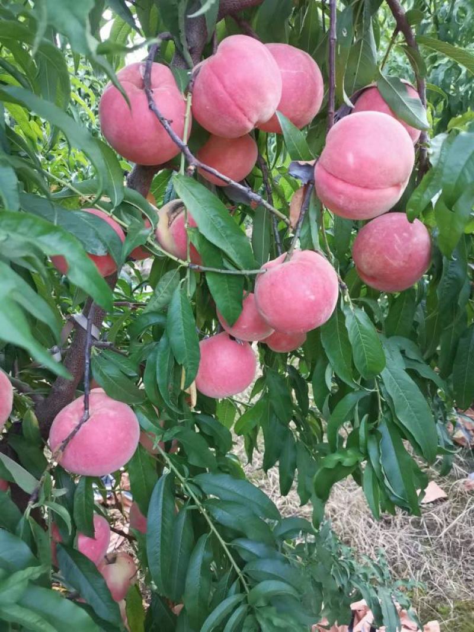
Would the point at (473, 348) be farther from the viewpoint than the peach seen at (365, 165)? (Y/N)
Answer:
Y
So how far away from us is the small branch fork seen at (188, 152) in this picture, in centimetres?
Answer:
60.0 centimetres
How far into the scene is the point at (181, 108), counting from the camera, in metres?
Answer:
0.622 metres
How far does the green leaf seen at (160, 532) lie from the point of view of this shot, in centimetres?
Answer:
68.8 centimetres
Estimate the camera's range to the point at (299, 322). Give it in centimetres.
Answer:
60.7 centimetres
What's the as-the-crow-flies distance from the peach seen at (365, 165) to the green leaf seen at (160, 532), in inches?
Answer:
13.9 inches
